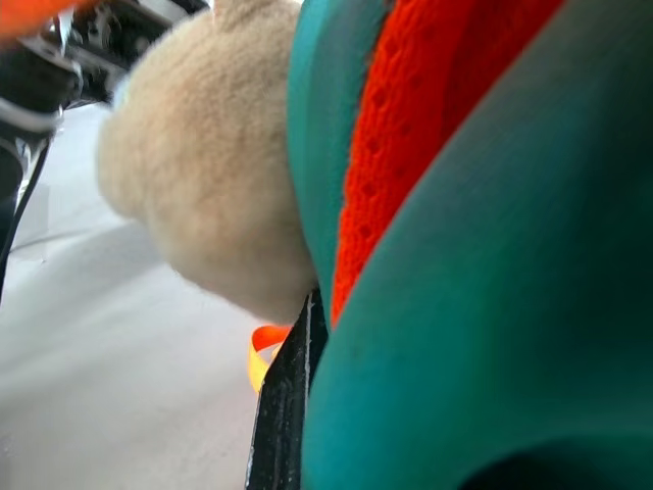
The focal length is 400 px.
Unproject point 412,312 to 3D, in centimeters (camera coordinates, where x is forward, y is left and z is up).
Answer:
(6.0, -1.4, -1.0)

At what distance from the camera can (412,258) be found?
0.212 ft

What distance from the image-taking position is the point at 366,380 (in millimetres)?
64

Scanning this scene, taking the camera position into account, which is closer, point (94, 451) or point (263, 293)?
point (263, 293)

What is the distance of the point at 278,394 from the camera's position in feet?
0.242

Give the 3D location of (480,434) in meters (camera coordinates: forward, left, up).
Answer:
(0.063, -0.025, -0.030)

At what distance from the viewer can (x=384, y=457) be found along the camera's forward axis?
0.063 m

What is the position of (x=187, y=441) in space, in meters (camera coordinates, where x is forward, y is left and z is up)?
(0.237, 0.079, -0.117)

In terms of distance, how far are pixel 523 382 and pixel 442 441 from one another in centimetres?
1.6

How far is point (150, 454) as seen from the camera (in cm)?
23.4

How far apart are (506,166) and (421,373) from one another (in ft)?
0.107

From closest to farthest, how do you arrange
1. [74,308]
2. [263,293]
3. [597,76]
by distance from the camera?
[597,76], [263,293], [74,308]

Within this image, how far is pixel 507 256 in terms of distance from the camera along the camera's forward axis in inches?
2.18

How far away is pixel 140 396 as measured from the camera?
262 millimetres

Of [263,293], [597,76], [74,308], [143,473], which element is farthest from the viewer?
[74,308]

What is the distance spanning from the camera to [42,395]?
0.890 feet

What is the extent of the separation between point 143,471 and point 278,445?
0.207 meters

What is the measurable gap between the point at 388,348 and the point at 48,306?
0.364 metres

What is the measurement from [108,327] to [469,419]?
312mm

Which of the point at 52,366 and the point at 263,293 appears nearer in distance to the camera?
the point at 263,293

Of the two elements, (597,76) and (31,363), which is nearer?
(597,76)

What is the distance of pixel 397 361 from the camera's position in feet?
0.203

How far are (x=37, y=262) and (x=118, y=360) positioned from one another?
0.170m
